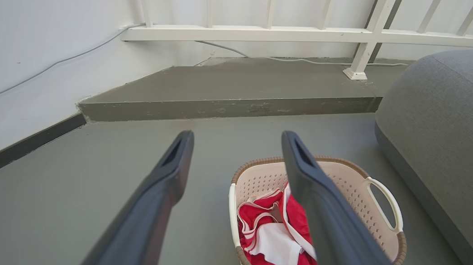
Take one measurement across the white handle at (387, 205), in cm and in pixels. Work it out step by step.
Real size ≈ 10.3 cm
Endpoints: (371, 177), (401, 230)
Size in pixels = √((401 - 371)² + (230 - 177)²) = 61 px
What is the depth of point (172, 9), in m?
0.767
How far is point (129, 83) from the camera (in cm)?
77.8
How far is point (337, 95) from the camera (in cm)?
77.9
